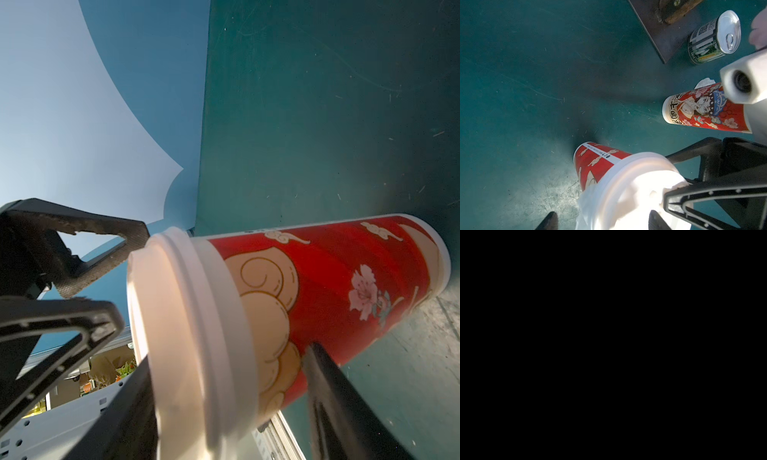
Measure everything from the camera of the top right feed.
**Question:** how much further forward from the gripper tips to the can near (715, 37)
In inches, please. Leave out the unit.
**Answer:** 10.2

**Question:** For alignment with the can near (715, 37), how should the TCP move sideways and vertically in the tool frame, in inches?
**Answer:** right: 8.5, up: 4.5

